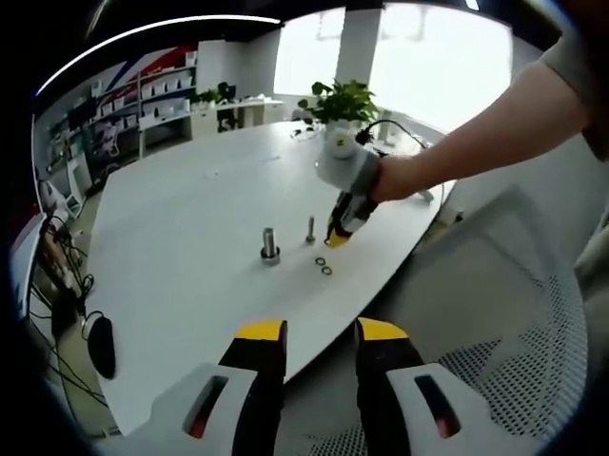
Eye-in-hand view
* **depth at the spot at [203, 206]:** 454 mm.
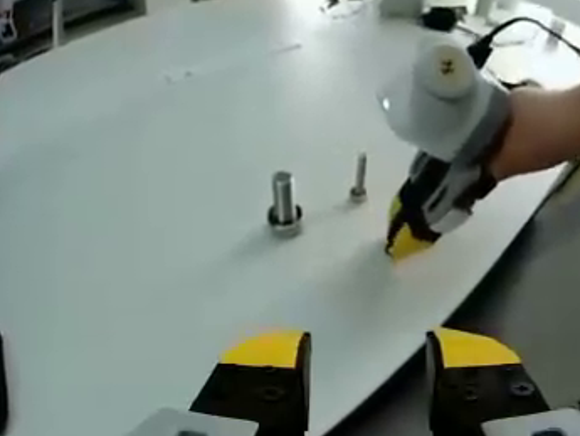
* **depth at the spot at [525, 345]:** 253 mm.
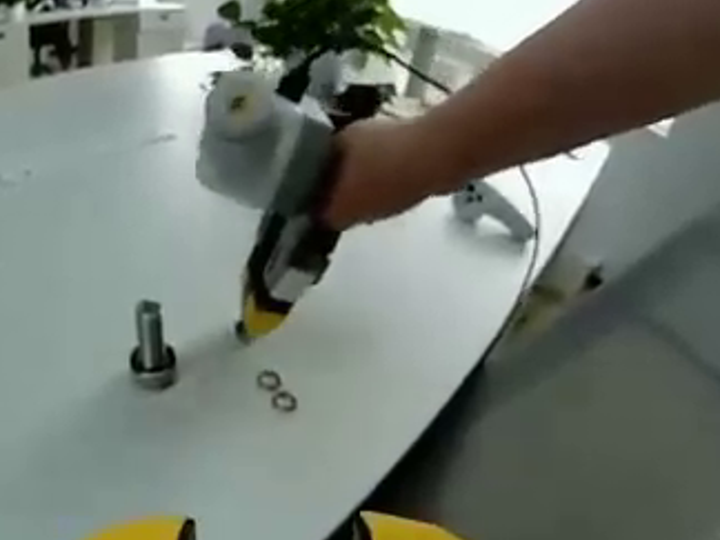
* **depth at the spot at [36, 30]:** 2892 mm.
